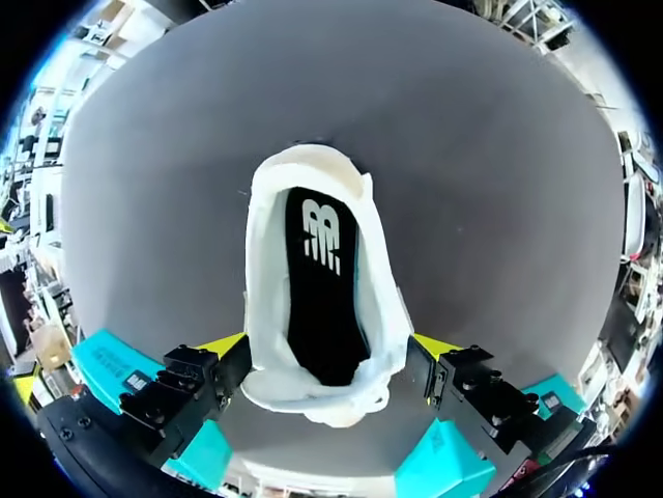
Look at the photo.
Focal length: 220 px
- Is pixel 388,70 in excess of 30 cm from the lens? Yes or no?
- No
- How far off is pixel 442,222 from whoever took this picture?
- ~19.8 cm
- What's the camera's distance to pixel 189,147?
- ~20.2 cm
- In this picture, how far from the camera is pixel 484,155?
- ~17.7 cm
- Distance between pixel 484,155 and pixel 516,281 please
- ~16.0 cm
